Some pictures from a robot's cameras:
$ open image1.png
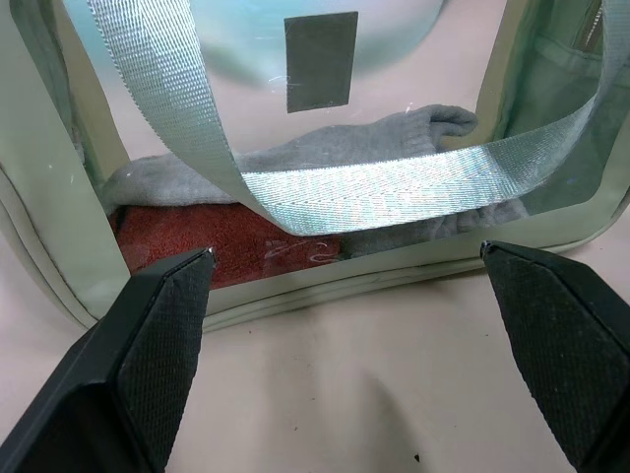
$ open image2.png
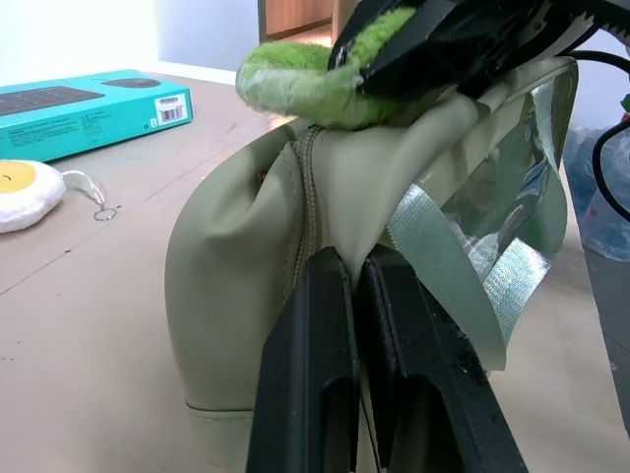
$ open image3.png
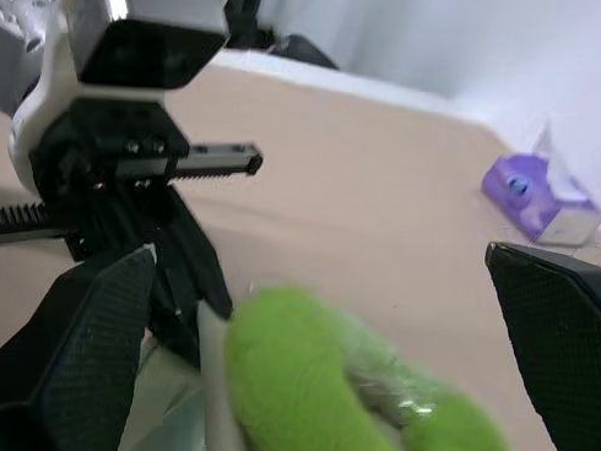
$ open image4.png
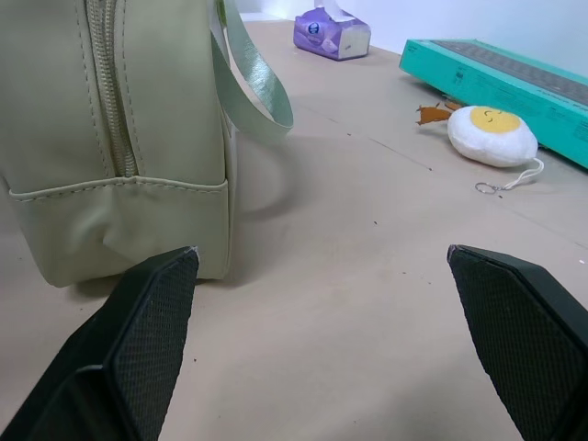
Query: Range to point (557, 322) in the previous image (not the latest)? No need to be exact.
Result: approximately 81 mm
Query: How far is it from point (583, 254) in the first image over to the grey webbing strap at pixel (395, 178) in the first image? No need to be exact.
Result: approximately 124 mm
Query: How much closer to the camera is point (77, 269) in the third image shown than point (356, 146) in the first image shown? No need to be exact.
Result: 110 mm
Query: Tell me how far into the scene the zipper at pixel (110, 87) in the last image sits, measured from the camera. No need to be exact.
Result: approximately 137 mm
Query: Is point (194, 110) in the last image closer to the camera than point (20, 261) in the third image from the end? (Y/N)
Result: Y
